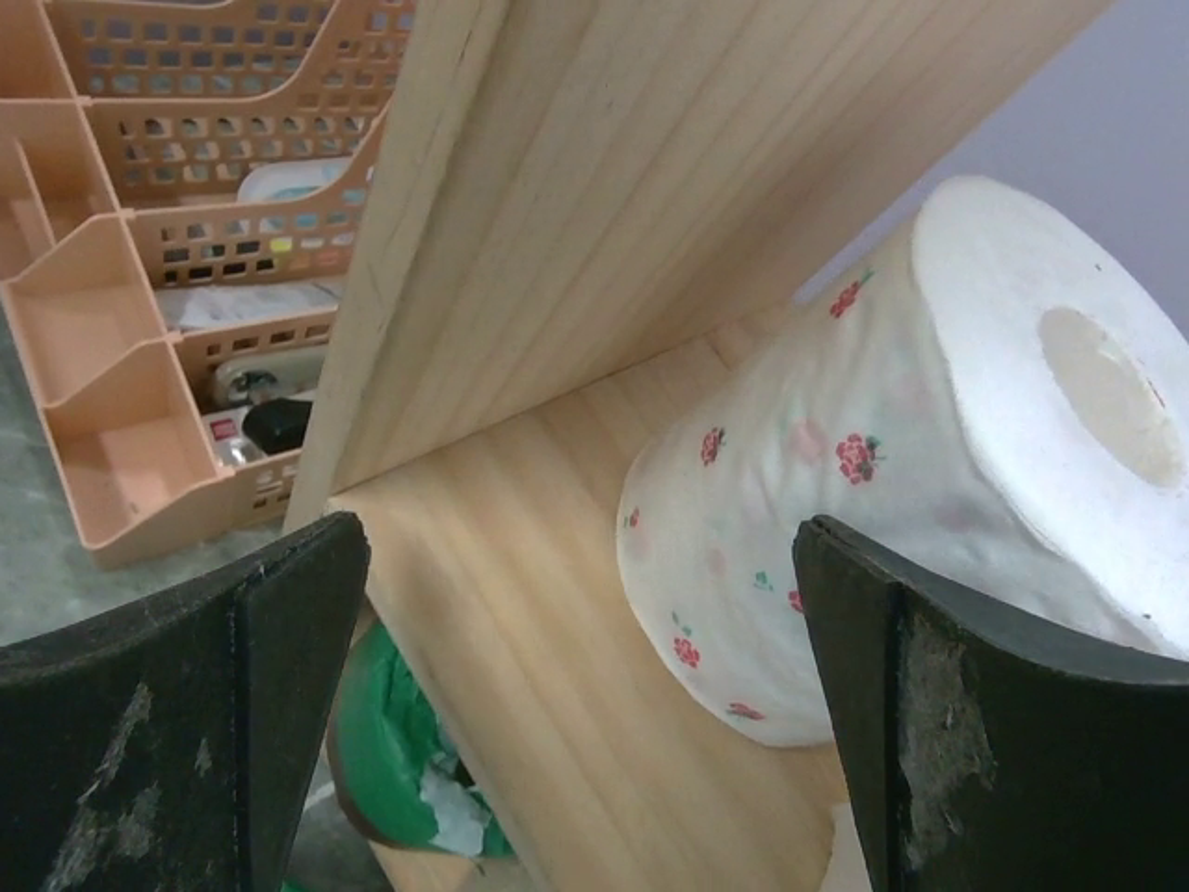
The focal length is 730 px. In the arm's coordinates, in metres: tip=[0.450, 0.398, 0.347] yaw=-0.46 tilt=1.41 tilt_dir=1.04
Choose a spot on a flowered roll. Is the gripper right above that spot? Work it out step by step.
Flowered roll: pixel (836, 484)
Going straight down, the gripper lands at: (509, 595)
Gap right in the picture ≈ 0.038 m
Gap up in the picture ≈ 0.003 m
Picture right, in the arm's axes = (cos(yaw), sin(yaw)) = (cos(-0.46), sin(-0.46)) = (0.896, -0.444)
Picture up, in the arm's axes = (-sin(yaw), cos(yaw)) = (0.444, 0.896)
Move = gap right * picture right + gap up * picture up = 0.038 * (0.896, -0.444) + 0.003 * (0.444, 0.896) = (0.035, -0.014) m
Target = tip + move = (0.450, 0.398) + (0.035, -0.014) = (0.485, 0.384) m
Length of the move = sqrt(0.035^2 + (-0.014)^2) = 0.038 m
Lined up (within 0.02 m)? 0.038 >= 0.02, so no
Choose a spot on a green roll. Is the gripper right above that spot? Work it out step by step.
Green roll: pixel (400, 727)
Going straight down, the gripper lands at: (509, 595)
Gap right in the picture ≈ -0.008 m
Gap up in the picture ≈ -0.023 m
Picture right, in the arm's axes = (cos(yaw), sin(yaw)) = (cos(-0.46), sin(-0.46)) = (0.896, -0.444)
Picture up, in the arm's axes = (-sin(yaw), cos(yaw)) = (0.444, 0.896)
Move = gap right * picture right + gap up * picture up = -0.008 * (0.896, -0.444) + (-0.023) * (0.444, 0.896) = (-0.017, -0.017) m
Target = tip + move = (0.450, 0.398) + (-0.017, -0.017) = (0.433, 0.381) m
Length of the move = sqrt((-0.017)^2 + (-0.017)^2) = 0.024 m
Lined up (within 0.02 m)? 0.024 >= 0.02, so no
